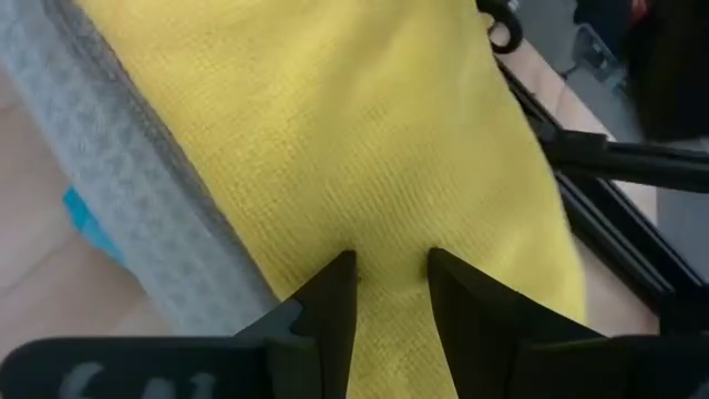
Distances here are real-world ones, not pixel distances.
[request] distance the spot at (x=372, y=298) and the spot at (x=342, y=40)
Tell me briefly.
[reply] Roughly 3.2 inches.
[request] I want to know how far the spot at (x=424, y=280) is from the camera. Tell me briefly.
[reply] Close to 4.4 inches.
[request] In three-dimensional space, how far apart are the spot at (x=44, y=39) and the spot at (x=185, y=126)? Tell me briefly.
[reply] About 1.9 inches apart.
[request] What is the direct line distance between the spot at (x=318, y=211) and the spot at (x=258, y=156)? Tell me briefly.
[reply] It comes to 0.9 inches.
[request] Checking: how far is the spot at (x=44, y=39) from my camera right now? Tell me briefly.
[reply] About 3.9 inches.
